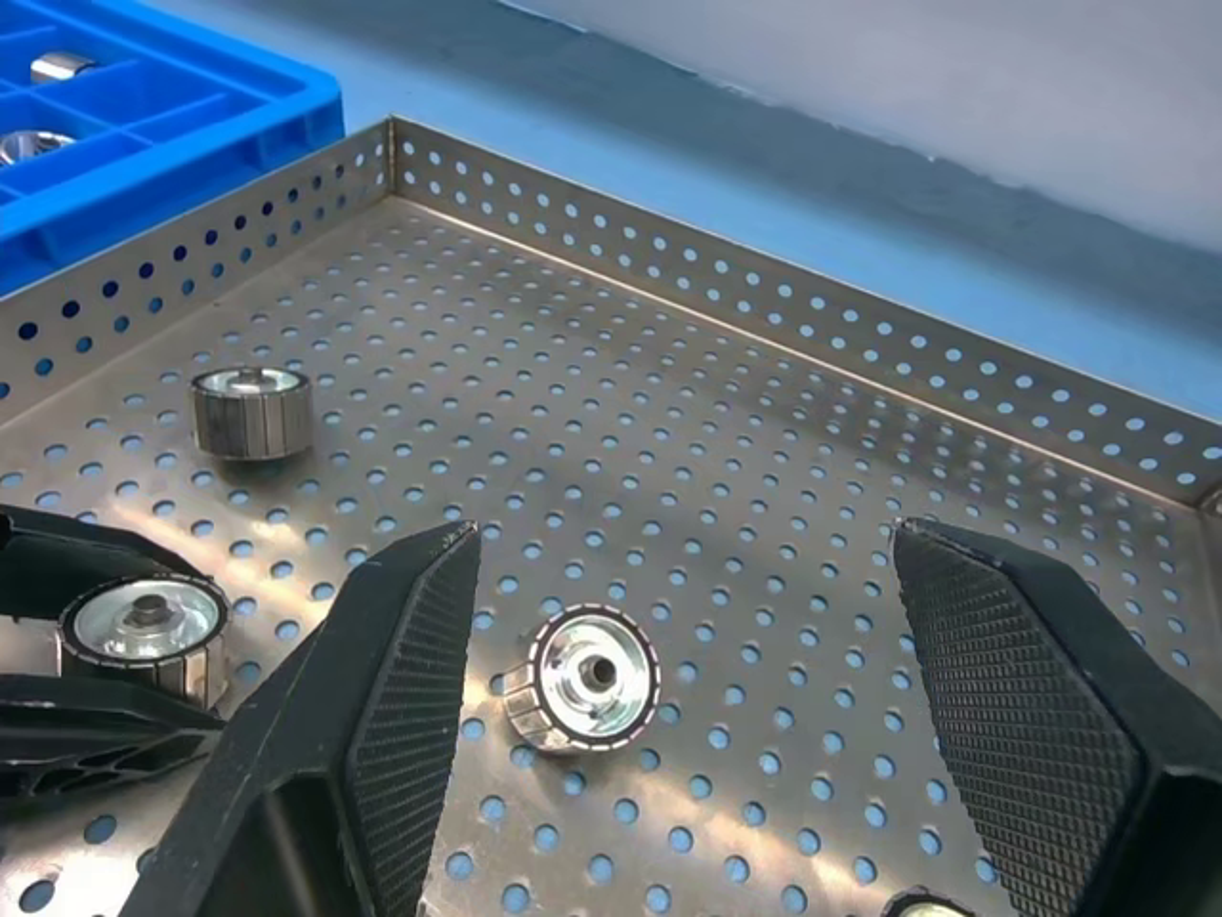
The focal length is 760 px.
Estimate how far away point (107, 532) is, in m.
0.203
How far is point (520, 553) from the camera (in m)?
0.262
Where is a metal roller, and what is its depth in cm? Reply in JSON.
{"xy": [252, 409], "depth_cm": 24.0}
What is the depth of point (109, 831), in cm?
18.0
